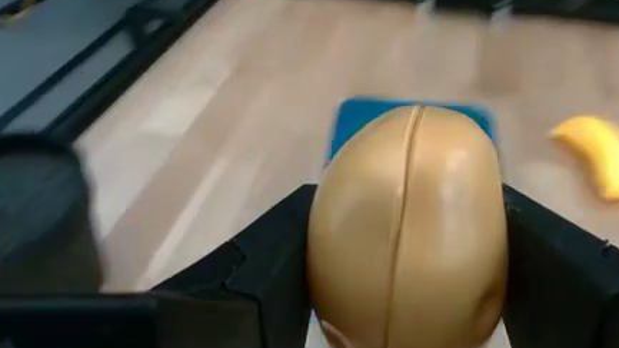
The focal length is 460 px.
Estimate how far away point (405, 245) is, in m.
0.073
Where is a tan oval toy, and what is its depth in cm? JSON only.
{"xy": [406, 235], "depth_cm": 7.4}
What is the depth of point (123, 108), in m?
0.493
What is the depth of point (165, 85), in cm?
52.7
